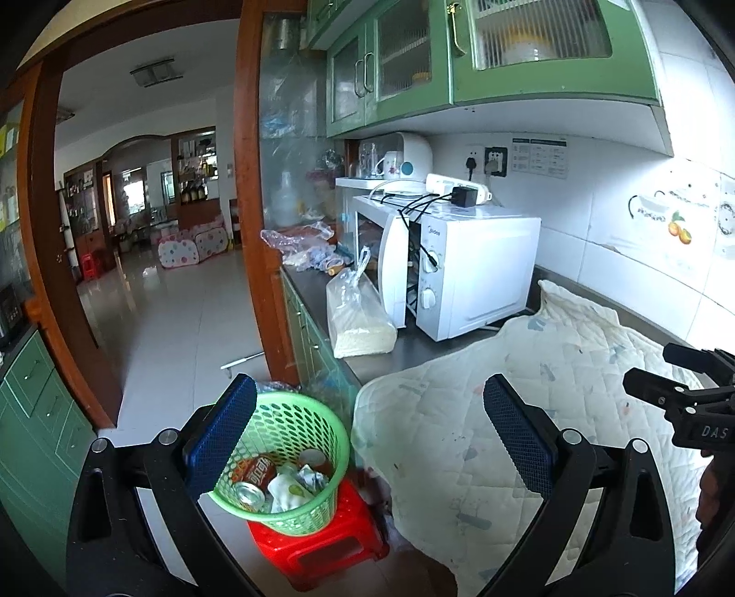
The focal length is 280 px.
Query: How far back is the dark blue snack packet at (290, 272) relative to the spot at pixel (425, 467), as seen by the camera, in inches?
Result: I can't tell, because I don't see any dark blue snack packet.
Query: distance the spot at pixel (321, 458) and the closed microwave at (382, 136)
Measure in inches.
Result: This photo doesn't show any closed microwave.
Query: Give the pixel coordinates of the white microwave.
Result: (459, 271)
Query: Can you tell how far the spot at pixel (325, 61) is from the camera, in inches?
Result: The depth is 35 inches.
